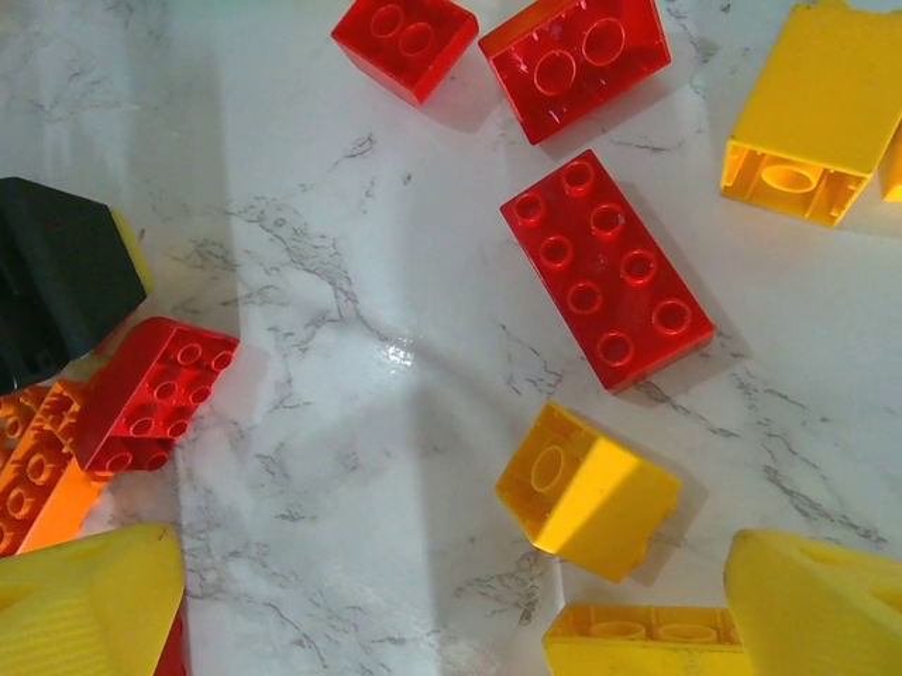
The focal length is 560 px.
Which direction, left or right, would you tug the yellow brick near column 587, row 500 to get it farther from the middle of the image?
Right
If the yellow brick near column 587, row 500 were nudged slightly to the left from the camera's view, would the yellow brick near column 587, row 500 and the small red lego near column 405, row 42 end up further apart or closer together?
Closer together
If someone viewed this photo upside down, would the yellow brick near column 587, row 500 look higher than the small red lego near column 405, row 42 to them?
Yes
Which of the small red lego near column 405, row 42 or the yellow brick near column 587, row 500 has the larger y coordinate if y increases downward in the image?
The yellow brick
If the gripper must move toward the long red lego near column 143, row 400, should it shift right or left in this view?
Left
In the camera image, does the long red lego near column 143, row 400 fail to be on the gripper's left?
No
